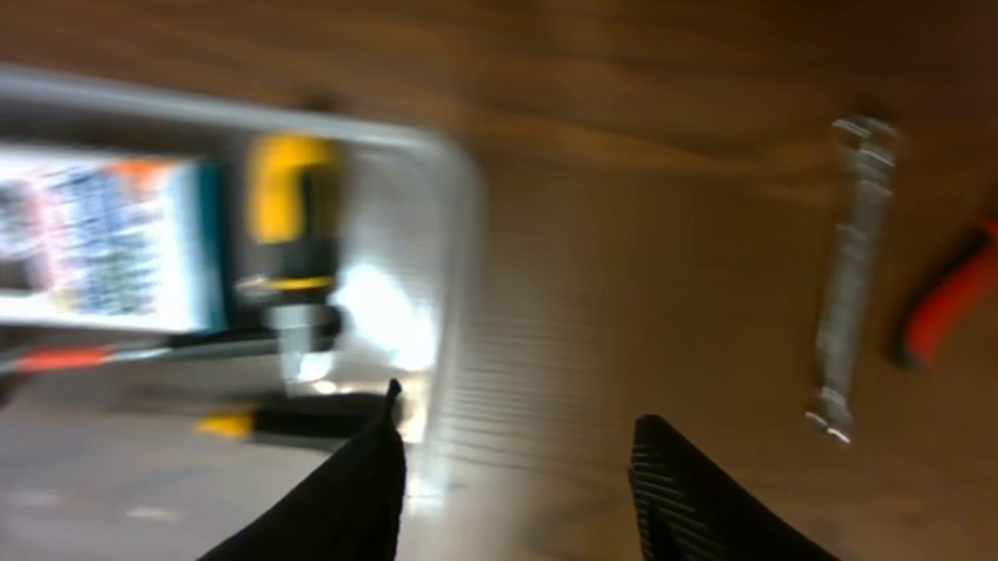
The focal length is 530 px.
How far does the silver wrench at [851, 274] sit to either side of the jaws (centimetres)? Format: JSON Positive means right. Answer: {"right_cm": 16.9}
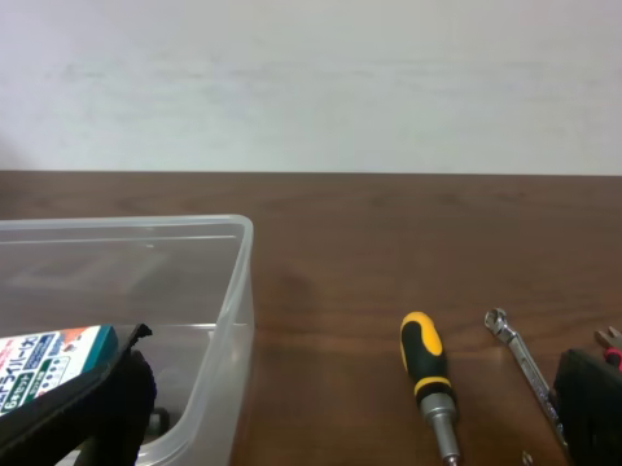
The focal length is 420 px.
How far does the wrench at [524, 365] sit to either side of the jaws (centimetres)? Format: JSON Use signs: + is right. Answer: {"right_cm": 12.6}
